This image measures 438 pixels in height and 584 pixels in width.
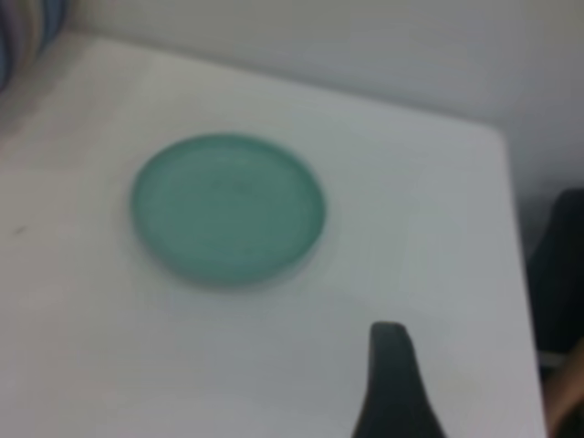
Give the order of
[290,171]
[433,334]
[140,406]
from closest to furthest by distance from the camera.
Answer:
1. [140,406]
2. [433,334]
3. [290,171]

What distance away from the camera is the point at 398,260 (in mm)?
587

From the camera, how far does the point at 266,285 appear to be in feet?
1.786

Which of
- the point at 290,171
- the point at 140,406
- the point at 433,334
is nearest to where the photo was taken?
the point at 140,406

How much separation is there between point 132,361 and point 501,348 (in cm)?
34.4

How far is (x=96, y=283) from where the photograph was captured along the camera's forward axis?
0.518m

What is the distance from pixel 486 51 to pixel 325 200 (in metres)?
0.265

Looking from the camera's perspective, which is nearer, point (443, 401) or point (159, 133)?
point (443, 401)

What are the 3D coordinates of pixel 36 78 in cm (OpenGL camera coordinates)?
(-30.1, 17.6, -67.6)

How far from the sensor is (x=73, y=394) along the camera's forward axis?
1.482 feet

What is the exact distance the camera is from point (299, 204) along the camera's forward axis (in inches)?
23.89

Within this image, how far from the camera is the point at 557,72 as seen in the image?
661 millimetres

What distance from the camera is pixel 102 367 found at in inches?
18.46

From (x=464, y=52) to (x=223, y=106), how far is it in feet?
0.979

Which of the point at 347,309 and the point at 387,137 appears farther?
the point at 387,137

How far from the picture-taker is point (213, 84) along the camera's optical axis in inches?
28.37

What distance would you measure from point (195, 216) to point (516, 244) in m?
0.357

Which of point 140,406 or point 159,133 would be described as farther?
point 159,133

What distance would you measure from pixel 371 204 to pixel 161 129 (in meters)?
0.262

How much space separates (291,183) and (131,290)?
0.697ft

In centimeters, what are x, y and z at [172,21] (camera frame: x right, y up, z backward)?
(-14.5, 25.5, -70.5)

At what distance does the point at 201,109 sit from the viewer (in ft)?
2.254

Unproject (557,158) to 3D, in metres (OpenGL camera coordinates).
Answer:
(0.363, 0.088, -0.753)
